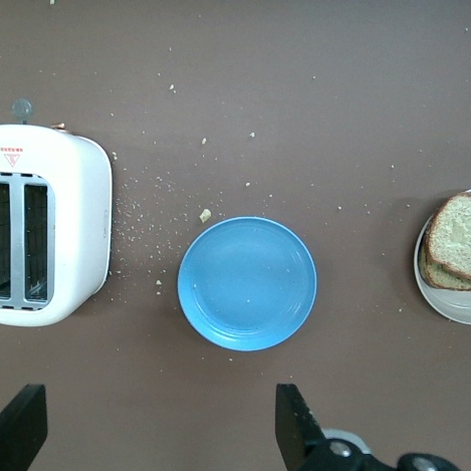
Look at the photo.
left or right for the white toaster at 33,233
For the white toaster at 33,233, it's left.
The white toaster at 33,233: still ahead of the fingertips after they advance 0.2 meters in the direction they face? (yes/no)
Yes.
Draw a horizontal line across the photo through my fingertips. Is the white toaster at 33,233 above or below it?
The white toaster at 33,233 appears above the fingertips in the photo.
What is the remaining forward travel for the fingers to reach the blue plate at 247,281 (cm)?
41.2 centimeters from the fingertips.
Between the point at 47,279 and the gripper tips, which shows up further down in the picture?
In the picture, the gripper tips appear further down.
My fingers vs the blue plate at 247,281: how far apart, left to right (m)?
For the blue plate at 247,281: 0.099 meters to the right.
